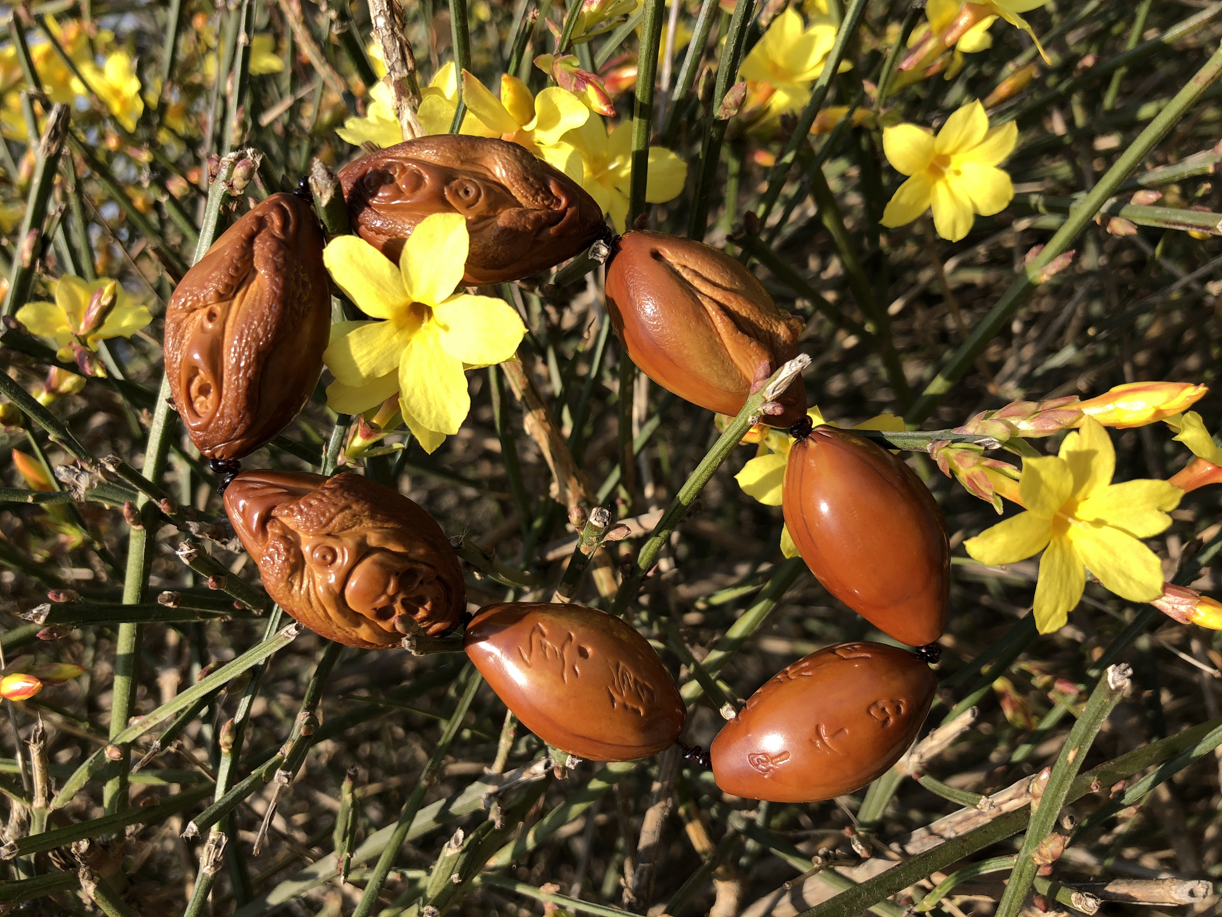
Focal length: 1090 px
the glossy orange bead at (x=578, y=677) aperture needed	15 millimeters
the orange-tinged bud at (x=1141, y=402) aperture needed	5 millimeters
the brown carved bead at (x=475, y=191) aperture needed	16 millimeters
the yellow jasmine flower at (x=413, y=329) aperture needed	25 millimeters
